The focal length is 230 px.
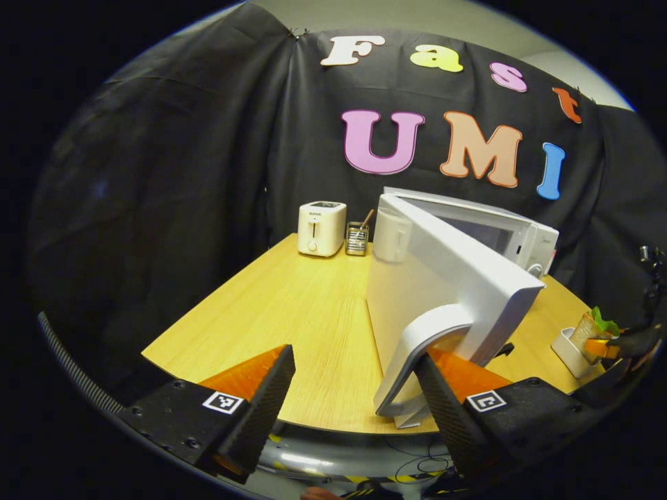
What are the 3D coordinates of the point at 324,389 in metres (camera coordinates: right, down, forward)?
(-0.016, 0.197, 0.226)

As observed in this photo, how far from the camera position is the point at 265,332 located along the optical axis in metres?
0.322

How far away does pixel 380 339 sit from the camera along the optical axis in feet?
0.930

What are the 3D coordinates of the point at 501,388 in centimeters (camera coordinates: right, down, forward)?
(7.2, 7.0, 5.7)

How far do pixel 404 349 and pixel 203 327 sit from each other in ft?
1.087

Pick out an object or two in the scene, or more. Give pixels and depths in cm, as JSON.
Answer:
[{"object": "door handle", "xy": [420, 351], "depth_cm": 10.8}]

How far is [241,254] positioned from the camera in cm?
79.1

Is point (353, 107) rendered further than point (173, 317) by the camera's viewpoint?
Yes

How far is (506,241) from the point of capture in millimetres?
376

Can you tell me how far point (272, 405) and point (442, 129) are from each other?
3.029 feet

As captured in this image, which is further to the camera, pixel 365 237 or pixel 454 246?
pixel 365 237

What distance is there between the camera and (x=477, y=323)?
9.4 cm

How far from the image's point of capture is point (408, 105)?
25.02 inches

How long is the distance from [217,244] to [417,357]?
0.709 m

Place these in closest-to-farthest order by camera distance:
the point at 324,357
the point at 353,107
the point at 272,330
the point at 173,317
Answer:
the point at 324,357, the point at 272,330, the point at 173,317, the point at 353,107

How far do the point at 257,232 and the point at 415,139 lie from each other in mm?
736

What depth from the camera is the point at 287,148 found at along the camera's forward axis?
2.557 ft

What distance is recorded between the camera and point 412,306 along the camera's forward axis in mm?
187
